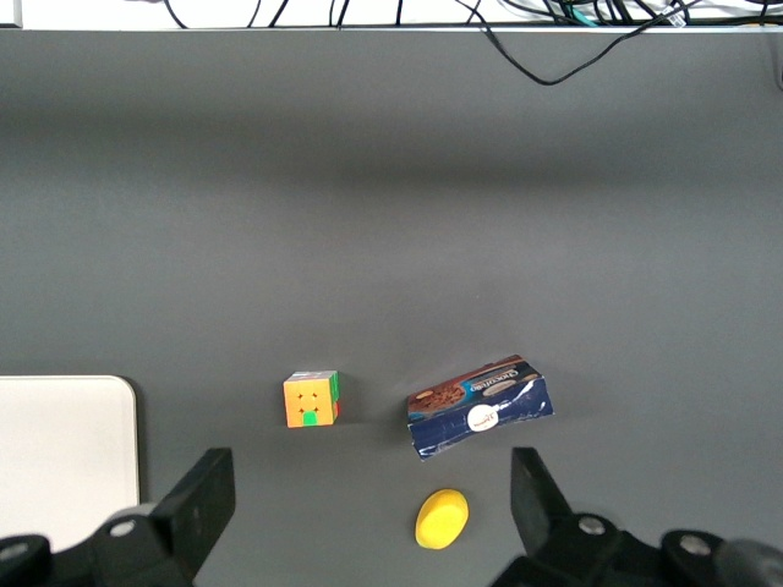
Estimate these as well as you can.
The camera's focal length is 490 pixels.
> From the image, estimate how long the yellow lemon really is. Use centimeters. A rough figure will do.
8
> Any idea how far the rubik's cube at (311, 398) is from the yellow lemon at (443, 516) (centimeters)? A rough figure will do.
23
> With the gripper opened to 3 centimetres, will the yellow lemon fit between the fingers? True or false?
False.
